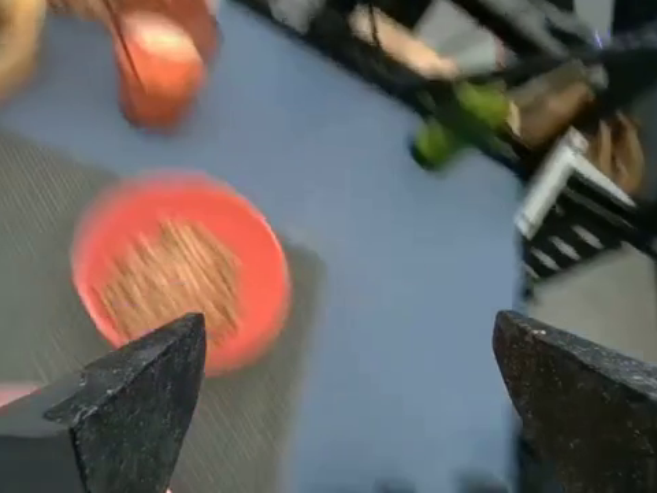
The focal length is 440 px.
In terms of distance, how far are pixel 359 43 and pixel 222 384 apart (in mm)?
488

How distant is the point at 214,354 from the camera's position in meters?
0.325

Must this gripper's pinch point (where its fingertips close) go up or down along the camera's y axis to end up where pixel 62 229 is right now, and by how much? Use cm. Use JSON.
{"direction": "up", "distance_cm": 3.5}

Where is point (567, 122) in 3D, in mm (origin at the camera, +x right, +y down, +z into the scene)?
(329, -171, 617)

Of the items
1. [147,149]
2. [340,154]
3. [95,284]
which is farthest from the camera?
[340,154]

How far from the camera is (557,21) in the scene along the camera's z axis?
0.790 meters

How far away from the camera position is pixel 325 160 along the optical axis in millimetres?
524

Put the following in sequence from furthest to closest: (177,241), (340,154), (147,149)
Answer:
(340,154) > (147,149) > (177,241)

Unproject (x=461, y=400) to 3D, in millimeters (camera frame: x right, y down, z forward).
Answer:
(136, 157, 453)

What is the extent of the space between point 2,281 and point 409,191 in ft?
1.422

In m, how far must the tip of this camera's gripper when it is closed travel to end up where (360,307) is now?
0.347

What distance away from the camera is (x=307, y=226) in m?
0.470

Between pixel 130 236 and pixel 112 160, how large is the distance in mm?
101

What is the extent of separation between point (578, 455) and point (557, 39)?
0.890 m

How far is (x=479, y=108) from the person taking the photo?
0.525 meters

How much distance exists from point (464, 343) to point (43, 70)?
1.675 ft

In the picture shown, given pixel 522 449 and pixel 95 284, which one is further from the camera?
pixel 522 449

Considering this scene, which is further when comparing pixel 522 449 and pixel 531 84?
pixel 531 84

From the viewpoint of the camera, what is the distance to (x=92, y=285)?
0.981 feet

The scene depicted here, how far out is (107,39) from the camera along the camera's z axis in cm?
46.7

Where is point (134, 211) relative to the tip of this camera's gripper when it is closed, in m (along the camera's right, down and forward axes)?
(-0.158, -0.047, 0.231)

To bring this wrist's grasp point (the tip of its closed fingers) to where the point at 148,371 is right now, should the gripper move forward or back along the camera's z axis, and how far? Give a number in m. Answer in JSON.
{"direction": "back", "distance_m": 0.038}

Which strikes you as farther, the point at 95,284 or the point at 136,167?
the point at 136,167

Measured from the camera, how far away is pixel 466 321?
19.84 inches

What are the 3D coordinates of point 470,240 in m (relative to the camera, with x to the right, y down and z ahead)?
(0.181, -0.008, 0.570)

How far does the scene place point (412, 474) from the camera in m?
0.393

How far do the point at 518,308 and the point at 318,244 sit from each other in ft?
0.891
